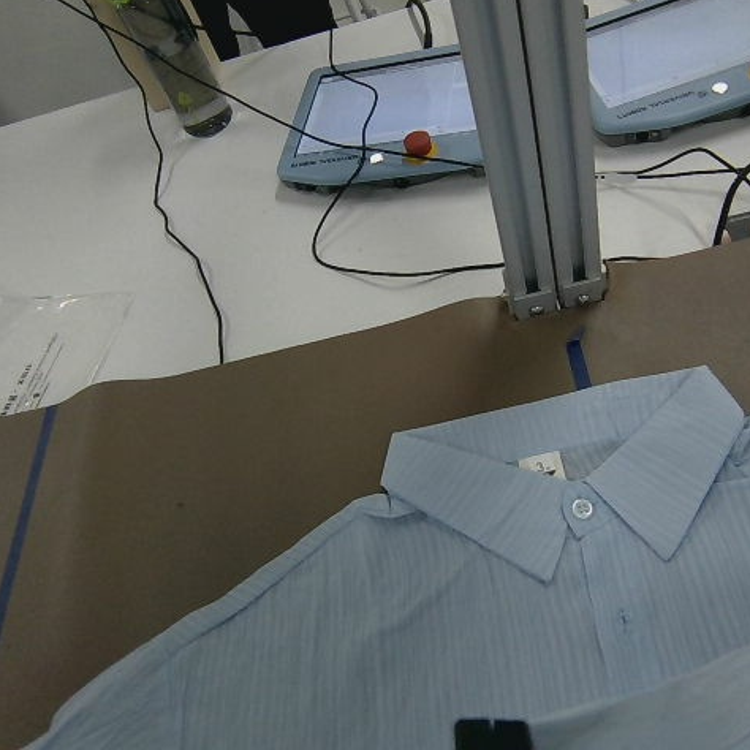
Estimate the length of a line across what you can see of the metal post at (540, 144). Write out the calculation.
True size ≈ 6.0 cm
Edges: (483, 155), (590, 135)
Size in pixels = sqrt((590 - 483)^2 + (155 - 135)^2) = 109 px
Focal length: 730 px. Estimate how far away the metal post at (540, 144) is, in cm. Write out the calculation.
Depth = focal length * true size / size in pixels = 730 * 6.0 / 109 = 40.2 cm
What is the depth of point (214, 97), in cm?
93.9
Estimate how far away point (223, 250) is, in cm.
81.4
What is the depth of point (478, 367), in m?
0.501
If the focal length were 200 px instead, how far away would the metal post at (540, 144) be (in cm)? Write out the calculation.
Depth = focal length * true size / size in pixels = 200 * 6.0 / 109 = 11.0 cm
